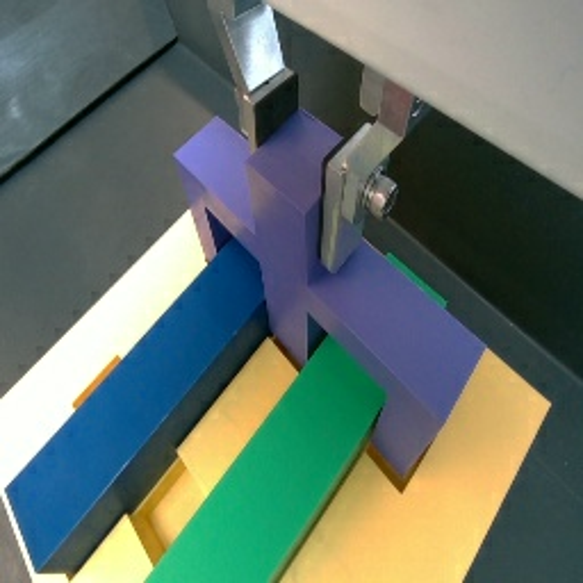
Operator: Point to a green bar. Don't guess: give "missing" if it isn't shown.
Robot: x=285, y=467
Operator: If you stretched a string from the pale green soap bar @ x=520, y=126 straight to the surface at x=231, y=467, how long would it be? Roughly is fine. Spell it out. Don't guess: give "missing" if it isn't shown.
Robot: missing
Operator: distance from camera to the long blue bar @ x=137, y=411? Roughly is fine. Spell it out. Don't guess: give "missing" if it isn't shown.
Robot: one hundred seventy-five millimetres
